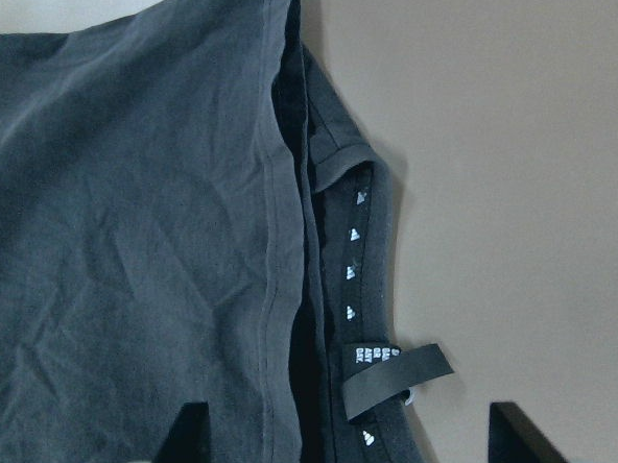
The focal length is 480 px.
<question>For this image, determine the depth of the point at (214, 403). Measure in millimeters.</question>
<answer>246</answer>
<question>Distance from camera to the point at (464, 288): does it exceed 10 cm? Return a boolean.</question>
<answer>true</answer>
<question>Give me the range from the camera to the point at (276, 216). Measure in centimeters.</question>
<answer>26.1</answer>
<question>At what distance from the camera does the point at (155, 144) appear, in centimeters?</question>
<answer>29.6</answer>
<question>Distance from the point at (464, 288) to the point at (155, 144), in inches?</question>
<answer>7.8</answer>
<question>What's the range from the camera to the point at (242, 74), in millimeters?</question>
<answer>290</answer>
